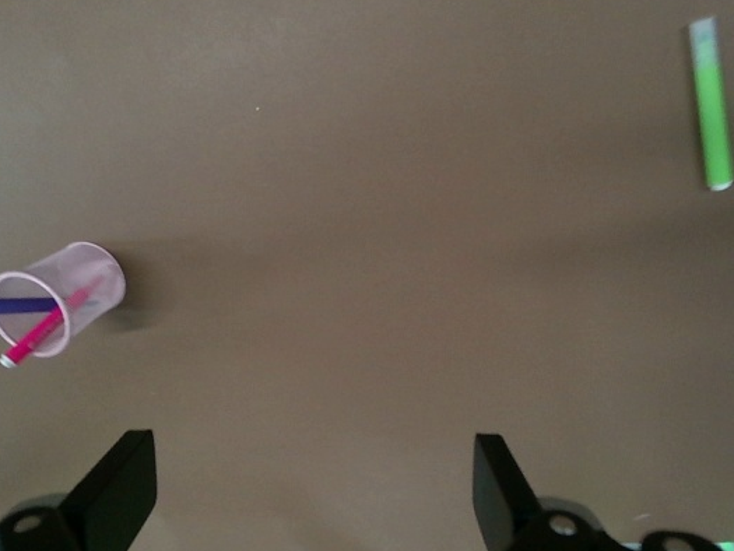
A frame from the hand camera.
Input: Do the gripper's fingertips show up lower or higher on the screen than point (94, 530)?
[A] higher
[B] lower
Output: A
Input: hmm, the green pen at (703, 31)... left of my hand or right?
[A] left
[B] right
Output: B
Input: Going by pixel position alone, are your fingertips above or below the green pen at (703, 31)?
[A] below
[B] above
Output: A
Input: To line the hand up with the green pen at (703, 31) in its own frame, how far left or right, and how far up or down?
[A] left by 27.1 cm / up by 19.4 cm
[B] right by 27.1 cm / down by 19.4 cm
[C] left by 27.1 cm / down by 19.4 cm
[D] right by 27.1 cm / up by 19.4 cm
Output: D
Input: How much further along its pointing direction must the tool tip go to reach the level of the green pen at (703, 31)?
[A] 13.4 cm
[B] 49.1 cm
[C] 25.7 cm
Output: C
